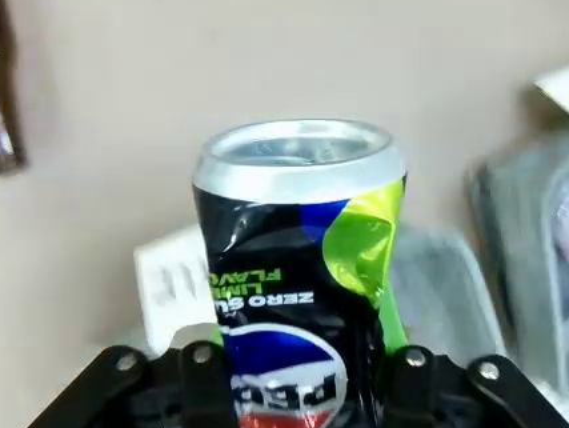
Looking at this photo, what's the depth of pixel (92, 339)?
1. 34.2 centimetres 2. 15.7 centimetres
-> 1
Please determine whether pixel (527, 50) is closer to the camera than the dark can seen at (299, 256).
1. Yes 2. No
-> 2
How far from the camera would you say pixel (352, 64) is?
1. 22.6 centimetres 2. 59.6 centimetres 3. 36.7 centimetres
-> 3
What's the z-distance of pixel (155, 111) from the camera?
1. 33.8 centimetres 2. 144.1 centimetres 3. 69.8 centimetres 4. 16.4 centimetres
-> 1
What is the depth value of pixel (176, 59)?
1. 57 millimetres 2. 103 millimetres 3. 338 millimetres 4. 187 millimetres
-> 3
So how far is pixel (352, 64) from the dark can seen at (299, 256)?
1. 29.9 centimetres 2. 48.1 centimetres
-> 1
